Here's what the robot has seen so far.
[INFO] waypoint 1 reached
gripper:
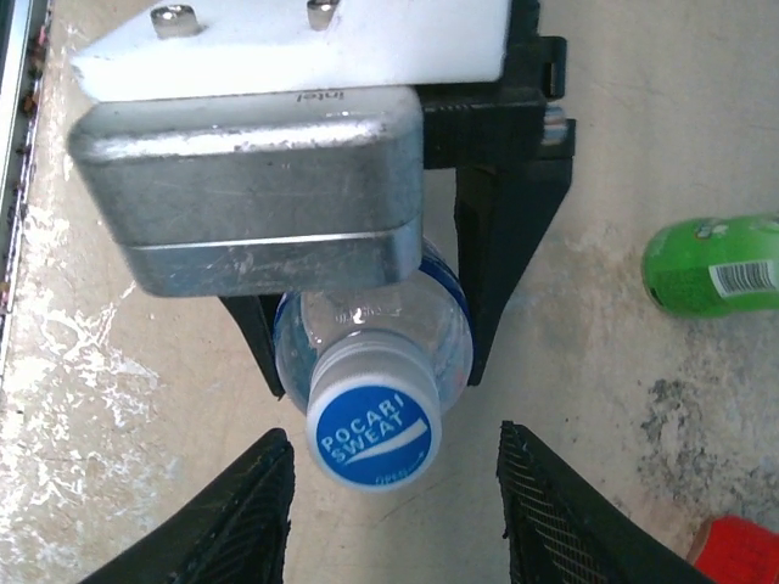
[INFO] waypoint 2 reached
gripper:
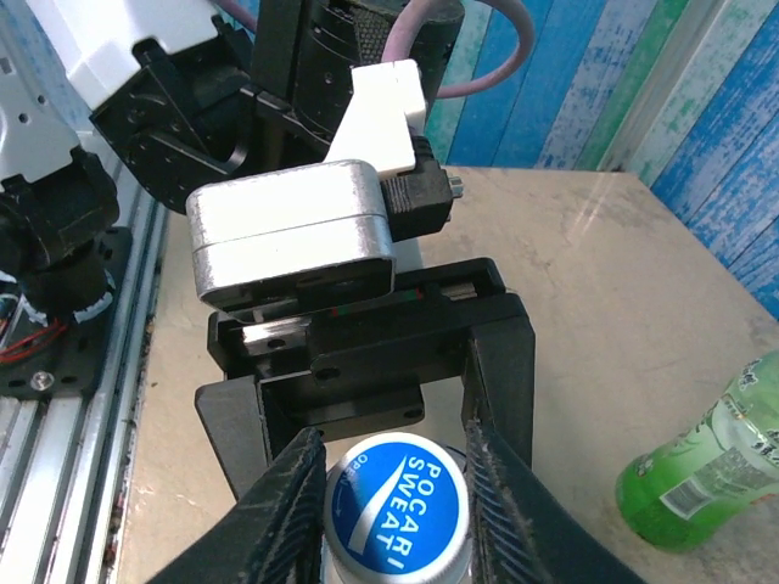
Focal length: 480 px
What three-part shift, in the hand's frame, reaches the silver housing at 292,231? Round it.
Left by 2 cm; up by 4 cm; forward by 2 cm

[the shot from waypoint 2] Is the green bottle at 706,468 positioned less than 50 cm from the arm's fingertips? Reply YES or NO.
YES

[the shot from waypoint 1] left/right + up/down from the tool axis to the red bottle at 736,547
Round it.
Right by 22 cm; down by 22 cm

